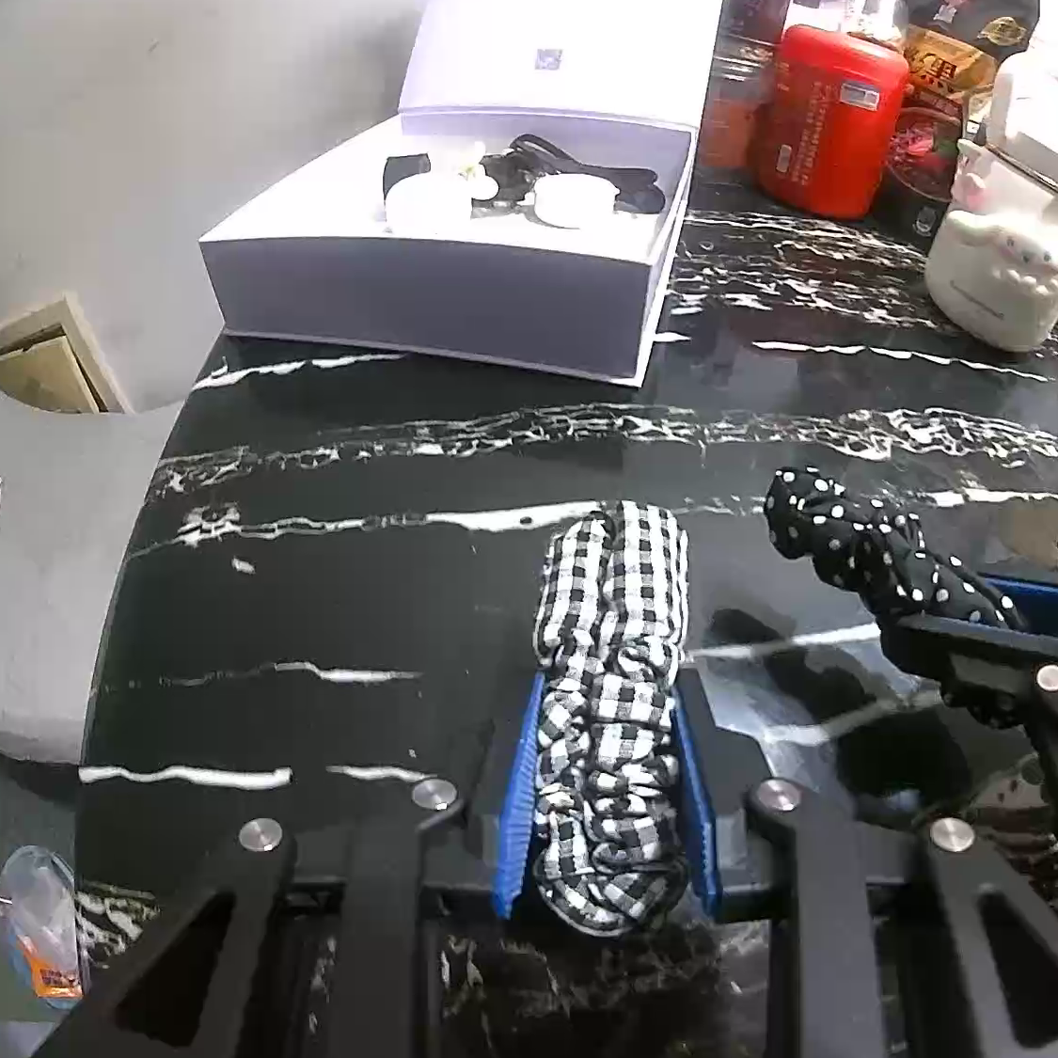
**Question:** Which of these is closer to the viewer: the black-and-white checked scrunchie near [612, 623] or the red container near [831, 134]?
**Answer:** the black-and-white checked scrunchie

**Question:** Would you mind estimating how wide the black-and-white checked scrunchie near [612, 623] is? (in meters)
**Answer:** 0.026 m

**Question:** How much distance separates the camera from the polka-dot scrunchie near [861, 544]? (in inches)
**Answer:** 5.4 in

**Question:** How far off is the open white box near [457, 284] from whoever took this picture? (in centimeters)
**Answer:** 21.4 cm

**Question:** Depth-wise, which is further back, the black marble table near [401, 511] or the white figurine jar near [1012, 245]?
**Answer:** the white figurine jar

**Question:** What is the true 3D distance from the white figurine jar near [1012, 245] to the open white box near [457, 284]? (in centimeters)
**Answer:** 28.8 cm

